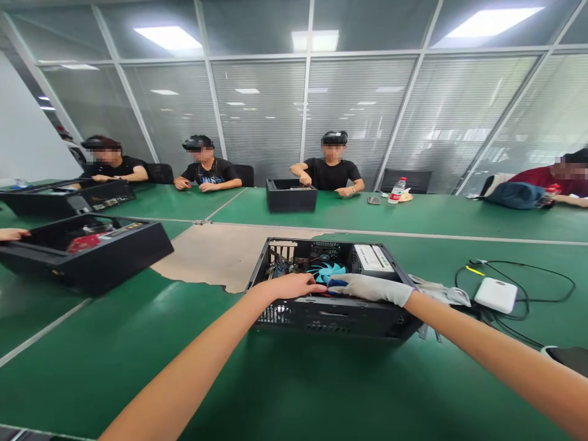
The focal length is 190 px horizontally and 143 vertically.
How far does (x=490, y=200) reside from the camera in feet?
4.954

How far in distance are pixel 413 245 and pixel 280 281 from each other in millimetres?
864

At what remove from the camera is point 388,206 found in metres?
1.426

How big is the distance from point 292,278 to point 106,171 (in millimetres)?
2374

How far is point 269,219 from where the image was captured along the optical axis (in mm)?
1130

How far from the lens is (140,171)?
5.622 feet

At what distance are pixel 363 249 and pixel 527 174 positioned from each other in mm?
2703

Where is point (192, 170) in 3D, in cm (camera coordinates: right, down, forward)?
(-101.0, -66.1, 189.2)

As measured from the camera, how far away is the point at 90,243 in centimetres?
65.2

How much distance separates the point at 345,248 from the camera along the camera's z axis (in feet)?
1.953

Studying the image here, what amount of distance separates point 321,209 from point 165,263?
2.970 feet

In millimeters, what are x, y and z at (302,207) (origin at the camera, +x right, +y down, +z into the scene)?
(50, -104, 1181)

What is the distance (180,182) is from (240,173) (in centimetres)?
54.9

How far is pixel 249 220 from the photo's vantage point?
1099 mm

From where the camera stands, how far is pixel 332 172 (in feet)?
5.392

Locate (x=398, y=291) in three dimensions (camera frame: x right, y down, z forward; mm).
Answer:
(186, 170, 346)

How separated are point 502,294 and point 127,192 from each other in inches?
79.28

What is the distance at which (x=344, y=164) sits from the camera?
163.8 centimetres
